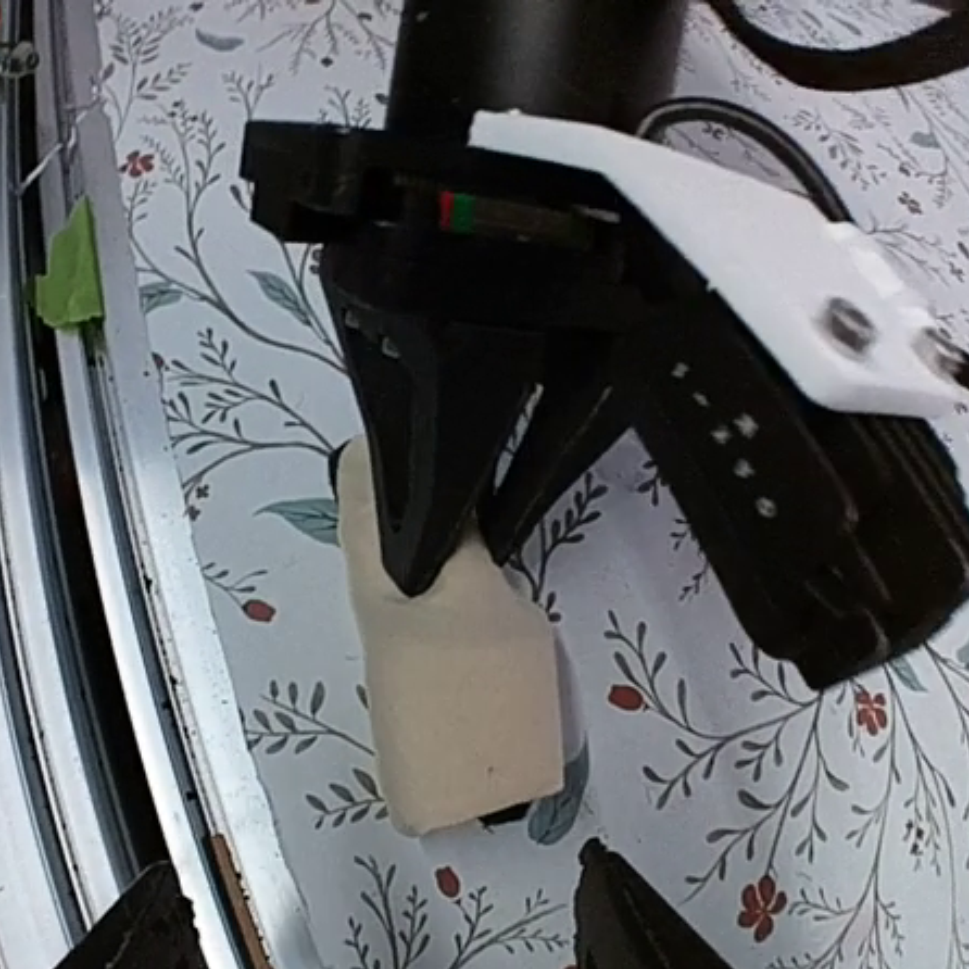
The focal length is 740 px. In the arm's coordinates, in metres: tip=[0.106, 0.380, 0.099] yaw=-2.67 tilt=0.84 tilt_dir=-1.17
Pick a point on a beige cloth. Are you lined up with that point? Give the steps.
Beige cloth: pixel (461, 657)
Where the gripper would land if lowered straight down: (359, 858)
Offset right in the picture ≈ 0.022 m
Offset up in the picture ≈ 0.045 m
Picture right, in the arm's axes = (cos(yaw), sin(yaw)) = (cos(-2.67), sin(-2.67)) = (-0.891, -0.454)
Picture up, in the arm's axes = (-sin(yaw), cos(yaw)) = (0.454, -0.891)
Move = offset right × picture right + offset up × picture up = 0.022 × (-0.891, -0.454) + 0.045 × (0.454, -0.891) = (0.001, -0.050) m
Goal = tip + move = (0.106, 0.380) + (0.001, -0.050) = (0.107, 0.330) m
Length of the move = √(0.001² + (-0.050)²) = 0.050 m
Lined up (within 0.02 m)? 0.050 ≥ 0.02, so no
